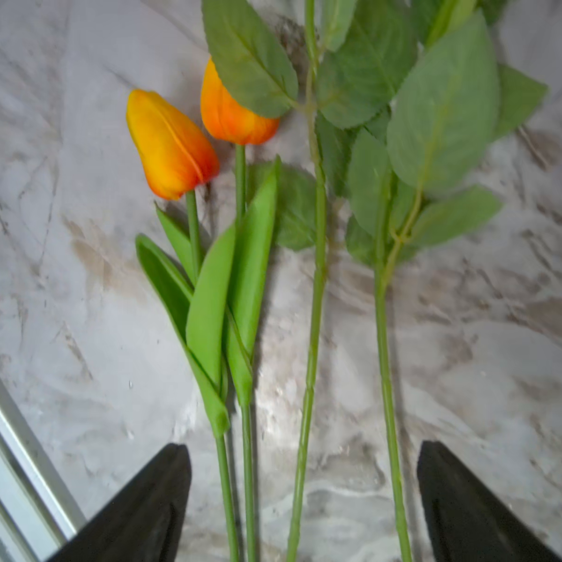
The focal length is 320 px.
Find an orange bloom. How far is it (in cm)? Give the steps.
Pixel: (179, 158)
Edges: (139, 152), (195, 124)
Size in pixels = √((195 - 139)² + (152 - 124)²) = 63 px
Physical size ≈ 2.7 cm
Depth = focal length × physical size / size in pixels = 320 × 2.7 / 63 = 13.7 cm
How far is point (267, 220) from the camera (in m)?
0.15
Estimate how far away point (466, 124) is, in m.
0.13
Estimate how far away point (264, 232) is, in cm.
15.2
